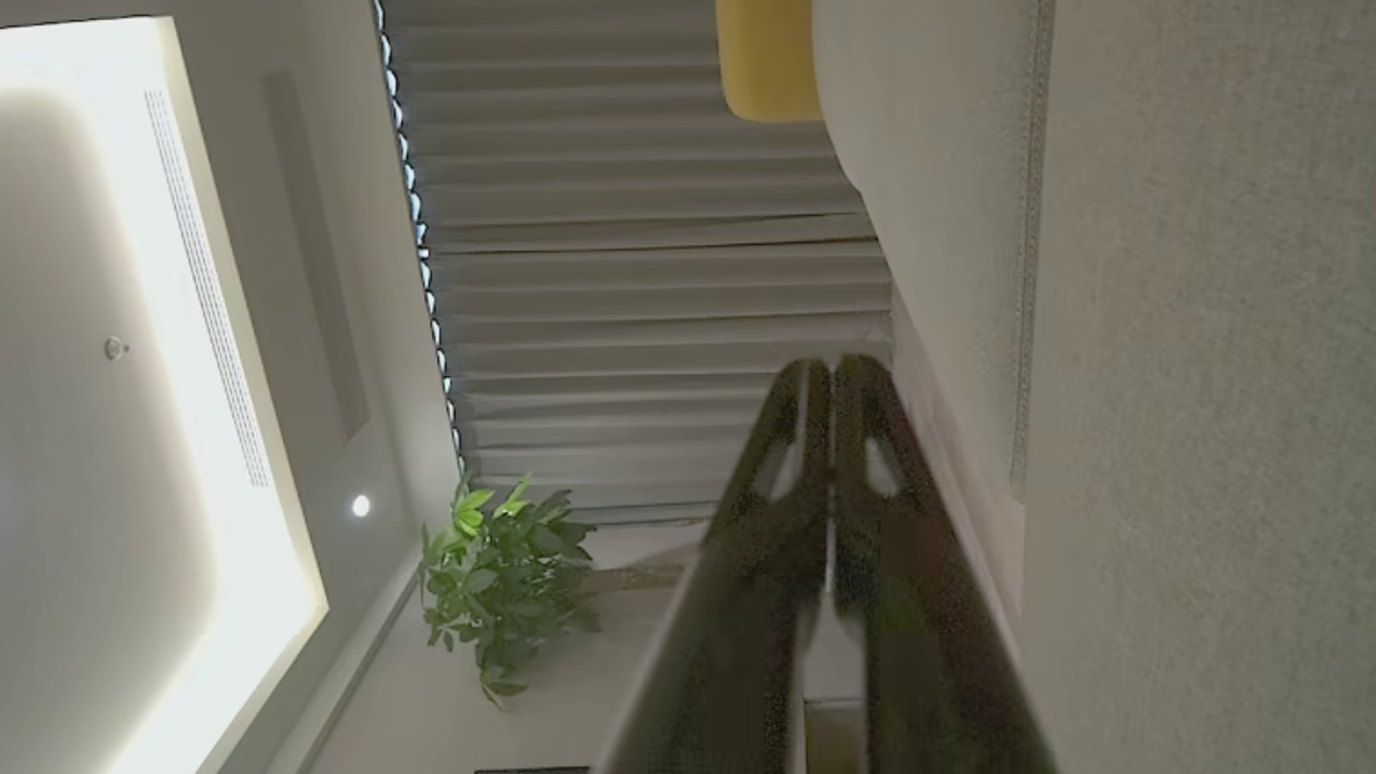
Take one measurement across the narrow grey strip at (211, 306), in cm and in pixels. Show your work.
Real size ≈ 138.6 cm
Edge pixels: (153, 92), (261, 486)
Size in the image = √((261 - 153)² + (486 - 92)²) = 409 px
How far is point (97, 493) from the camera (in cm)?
251.8
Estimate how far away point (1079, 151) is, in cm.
32.7
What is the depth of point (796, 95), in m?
2.791
